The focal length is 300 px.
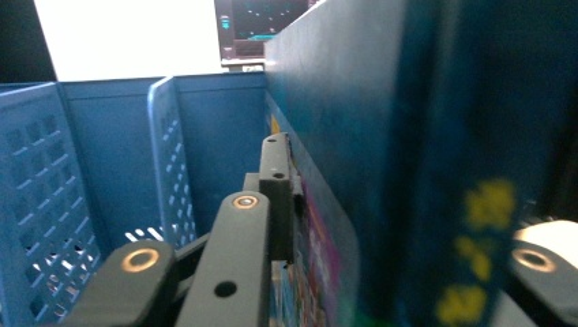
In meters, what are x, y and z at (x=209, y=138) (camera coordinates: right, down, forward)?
(-0.069, -0.022, 0.256)

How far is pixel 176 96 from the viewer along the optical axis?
238 mm

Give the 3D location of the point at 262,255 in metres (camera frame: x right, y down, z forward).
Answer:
(-0.006, 0.019, 0.063)

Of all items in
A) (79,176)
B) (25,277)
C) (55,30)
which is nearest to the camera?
(25,277)

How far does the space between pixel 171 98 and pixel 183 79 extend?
0.091ft

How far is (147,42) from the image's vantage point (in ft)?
4.464

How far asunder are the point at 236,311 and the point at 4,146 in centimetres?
19.0

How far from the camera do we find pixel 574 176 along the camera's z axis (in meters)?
1.166

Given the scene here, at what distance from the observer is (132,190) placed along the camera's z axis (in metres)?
0.259

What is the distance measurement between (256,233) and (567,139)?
5.152 feet

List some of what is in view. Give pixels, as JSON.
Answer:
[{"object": "book", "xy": [409, 164]}]

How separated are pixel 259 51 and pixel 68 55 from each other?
2.851 ft

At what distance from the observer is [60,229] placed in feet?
0.675

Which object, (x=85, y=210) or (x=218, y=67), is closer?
(x=85, y=210)

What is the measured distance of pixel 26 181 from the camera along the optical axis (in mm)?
177

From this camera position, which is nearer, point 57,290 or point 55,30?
point 57,290

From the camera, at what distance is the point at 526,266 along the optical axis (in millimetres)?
61

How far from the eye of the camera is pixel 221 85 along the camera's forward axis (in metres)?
0.240
